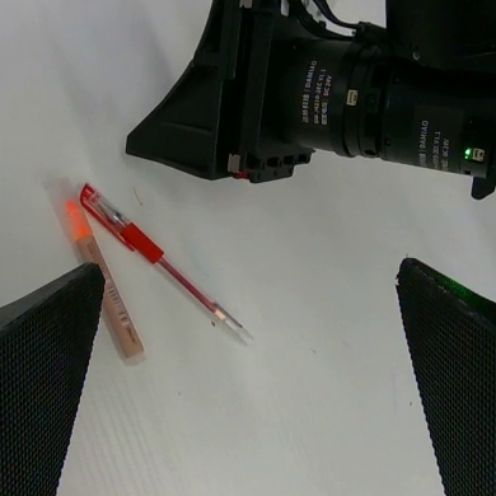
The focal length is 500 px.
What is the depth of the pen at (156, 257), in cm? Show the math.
Physical span ~ 14.6 cm
Edge pixels: (82, 192), (250, 340)
Apparent span = sqrt((250 - 82)**2 + (340 - 192)**2) = 224 px
Distance from the camera = focal length * physical span / apparent span = 500 * 14.6 / 224 = 32.6 cm
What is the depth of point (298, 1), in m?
0.25
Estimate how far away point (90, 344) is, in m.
0.14
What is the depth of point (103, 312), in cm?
29.3
